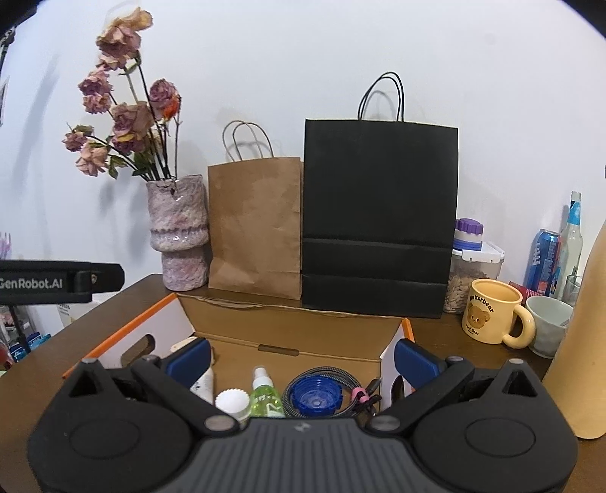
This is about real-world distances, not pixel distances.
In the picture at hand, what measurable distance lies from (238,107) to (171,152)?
0.196 m

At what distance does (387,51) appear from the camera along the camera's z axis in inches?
16.24

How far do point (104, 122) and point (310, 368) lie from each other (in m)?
0.868

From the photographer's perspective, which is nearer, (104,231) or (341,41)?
(341,41)

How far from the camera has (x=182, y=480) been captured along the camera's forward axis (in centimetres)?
3.6

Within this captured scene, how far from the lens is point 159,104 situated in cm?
35.9

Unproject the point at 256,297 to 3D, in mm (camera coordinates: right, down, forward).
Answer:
(-94, 46, 549)

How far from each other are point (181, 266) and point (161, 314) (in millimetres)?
222

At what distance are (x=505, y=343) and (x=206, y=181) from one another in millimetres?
673

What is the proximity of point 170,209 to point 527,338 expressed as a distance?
0.659 meters

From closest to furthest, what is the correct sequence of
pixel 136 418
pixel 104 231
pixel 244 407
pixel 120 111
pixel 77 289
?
pixel 136 418
pixel 77 289
pixel 244 407
pixel 120 111
pixel 104 231

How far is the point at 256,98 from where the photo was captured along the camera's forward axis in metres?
0.502

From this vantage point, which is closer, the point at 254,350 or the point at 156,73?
the point at 254,350

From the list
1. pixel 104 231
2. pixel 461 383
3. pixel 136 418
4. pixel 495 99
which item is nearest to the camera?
pixel 136 418

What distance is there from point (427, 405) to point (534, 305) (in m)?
0.474

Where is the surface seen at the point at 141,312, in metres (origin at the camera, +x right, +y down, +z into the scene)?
(-0.320, 0.075, 0.480)

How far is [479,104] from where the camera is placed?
0.410m

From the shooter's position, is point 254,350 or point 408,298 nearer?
point 254,350

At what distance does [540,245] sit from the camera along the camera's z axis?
0.441 metres

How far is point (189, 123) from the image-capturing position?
548 millimetres

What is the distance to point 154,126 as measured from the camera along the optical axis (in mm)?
469

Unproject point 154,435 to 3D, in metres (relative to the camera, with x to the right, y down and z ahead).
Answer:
(-0.032, 0.034, 0.046)

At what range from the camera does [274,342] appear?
38.3 cm
